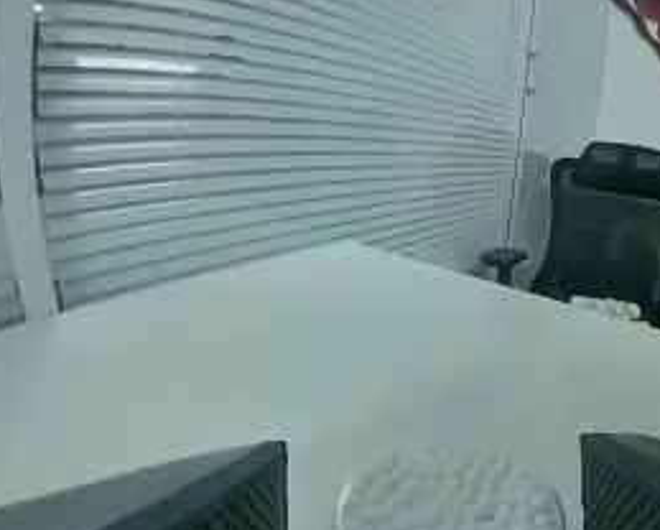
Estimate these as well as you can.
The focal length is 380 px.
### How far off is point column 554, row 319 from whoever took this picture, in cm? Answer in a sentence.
The distance between the lens and point column 554, row 319 is 31.9 cm.

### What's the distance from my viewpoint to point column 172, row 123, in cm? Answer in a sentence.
From the lens, point column 172, row 123 is about 41.1 cm away.

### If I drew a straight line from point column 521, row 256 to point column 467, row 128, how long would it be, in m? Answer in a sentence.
The segment joining point column 521, row 256 and point column 467, row 128 has a length of 0.355 m.

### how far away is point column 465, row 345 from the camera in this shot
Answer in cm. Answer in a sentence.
The distance from the camera to point column 465, row 345 is 29.4 cm.

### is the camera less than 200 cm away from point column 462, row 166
Yes

